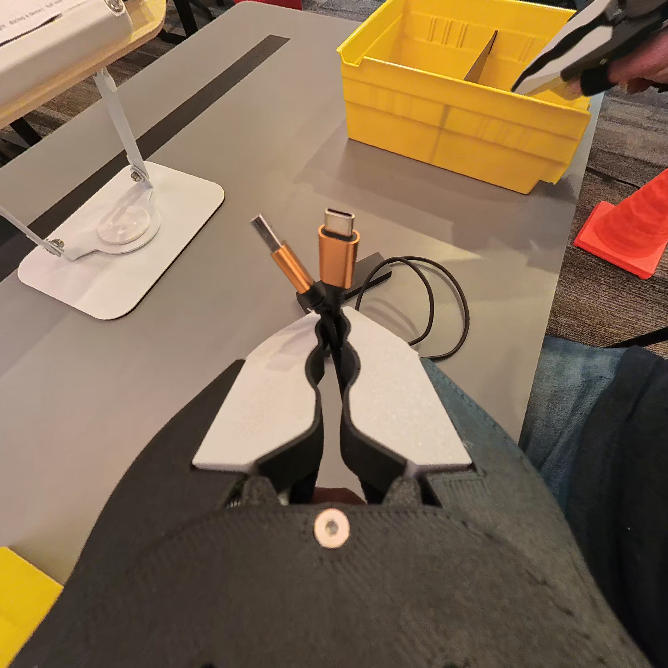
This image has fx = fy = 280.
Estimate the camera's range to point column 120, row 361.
0.287 meters.
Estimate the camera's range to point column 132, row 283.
0.321 meters.
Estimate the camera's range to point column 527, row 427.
0.282 meters.
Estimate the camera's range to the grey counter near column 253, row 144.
0.422 meters.
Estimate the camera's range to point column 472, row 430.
0.070 meters.
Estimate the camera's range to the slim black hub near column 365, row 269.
0.314 meters.
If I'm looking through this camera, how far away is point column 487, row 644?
0.038 meters.
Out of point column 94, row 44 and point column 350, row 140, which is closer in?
Point column 94, row 44.
